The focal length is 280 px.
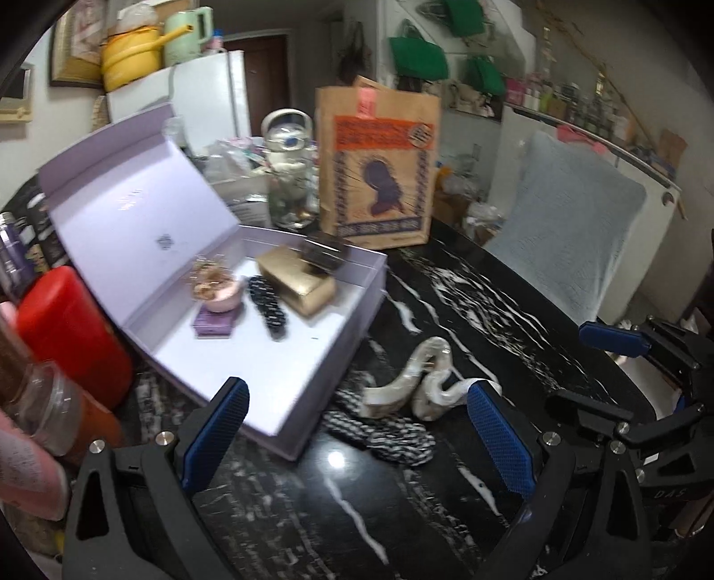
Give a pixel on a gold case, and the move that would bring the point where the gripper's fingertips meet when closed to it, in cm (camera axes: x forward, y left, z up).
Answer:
[297,281], offset (16.4, 6.4, 5.7)

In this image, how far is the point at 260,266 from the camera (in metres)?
0.32

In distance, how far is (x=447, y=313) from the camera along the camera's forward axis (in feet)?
1.03

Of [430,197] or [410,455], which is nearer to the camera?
[410,455]

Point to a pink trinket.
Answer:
(217, 290)

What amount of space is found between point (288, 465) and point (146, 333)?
8.66 inches

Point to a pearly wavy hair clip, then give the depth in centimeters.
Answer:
[420, 379], 21.3 centimeters

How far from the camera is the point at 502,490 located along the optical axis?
0.17m

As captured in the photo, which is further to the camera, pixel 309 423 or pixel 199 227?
pixel 199 227

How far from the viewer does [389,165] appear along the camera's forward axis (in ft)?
1.06

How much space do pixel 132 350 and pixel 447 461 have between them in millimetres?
381

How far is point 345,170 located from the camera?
0.31m

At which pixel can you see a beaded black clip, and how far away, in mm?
(268, 308), 290 mm

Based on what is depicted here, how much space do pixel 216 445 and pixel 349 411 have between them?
0.503 ft

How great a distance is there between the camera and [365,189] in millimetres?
338

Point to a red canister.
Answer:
[67, 335]

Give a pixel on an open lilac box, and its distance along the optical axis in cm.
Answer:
(313, 402), 20.8 cm

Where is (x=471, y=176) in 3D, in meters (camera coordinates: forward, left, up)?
(1.926, -0.935, 1.018)

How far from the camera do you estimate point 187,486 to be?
51 millimetres

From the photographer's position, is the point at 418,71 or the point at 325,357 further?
the point at 418,71

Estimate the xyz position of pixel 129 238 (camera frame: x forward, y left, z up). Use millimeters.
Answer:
(240, 274, 77)

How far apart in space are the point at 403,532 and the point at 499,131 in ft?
7.59

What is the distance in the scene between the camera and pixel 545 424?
0.20 meters
